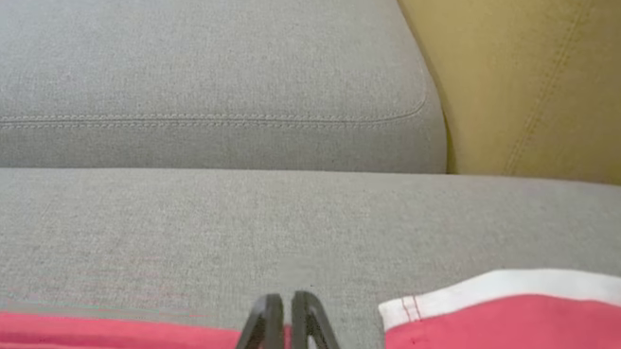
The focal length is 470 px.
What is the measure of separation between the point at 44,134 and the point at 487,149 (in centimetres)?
41.2

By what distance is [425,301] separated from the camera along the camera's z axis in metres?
0.198

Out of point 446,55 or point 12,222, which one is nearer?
point 12,222

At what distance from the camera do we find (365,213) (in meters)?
0.282

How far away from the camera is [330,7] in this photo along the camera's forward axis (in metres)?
0.600

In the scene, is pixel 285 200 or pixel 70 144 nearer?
pixel 285 200

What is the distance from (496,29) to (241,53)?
0.237m

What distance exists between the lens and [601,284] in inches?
7.67

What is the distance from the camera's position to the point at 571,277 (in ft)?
0.642

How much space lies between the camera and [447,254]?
0.833ft

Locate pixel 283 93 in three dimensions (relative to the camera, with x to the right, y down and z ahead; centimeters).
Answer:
(-2.6, -7.3, 45.7)

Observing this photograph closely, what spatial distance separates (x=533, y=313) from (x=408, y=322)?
0.155ft

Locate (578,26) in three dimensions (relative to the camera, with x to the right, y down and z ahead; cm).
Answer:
(20.5, -11.1, 39.7)

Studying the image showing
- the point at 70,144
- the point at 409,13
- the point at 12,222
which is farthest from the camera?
the point at 409,13

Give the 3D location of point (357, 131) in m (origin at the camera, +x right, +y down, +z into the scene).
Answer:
(0.043, -0.038, 0.456)

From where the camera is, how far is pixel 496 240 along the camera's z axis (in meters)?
0.270

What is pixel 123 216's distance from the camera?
0.265 metres

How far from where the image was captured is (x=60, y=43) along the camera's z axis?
49.1 cm

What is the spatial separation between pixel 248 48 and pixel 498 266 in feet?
1.125

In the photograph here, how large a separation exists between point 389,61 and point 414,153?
109 millimetres

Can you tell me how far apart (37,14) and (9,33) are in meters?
0.045

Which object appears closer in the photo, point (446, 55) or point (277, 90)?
point (277, 90)

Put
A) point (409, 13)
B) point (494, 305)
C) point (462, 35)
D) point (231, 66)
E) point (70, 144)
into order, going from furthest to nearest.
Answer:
point (409, 13), point (462, 35), point (231, 66), point (70, 144), point (494, 305)
